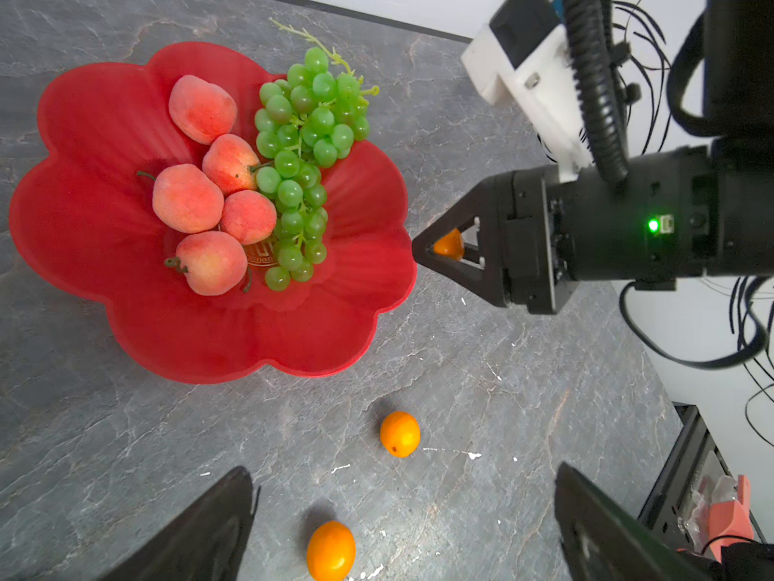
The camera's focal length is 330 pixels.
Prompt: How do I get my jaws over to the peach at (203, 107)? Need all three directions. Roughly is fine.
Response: 14 cm to the left, 9 cm up, 20 cm forward

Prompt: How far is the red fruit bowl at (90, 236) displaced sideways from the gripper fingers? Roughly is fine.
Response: 19 cm to the left

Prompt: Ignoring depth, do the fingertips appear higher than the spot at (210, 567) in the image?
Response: yes

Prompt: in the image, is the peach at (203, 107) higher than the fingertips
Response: yes

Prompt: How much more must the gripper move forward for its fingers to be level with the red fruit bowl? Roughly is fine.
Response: about 13 cm

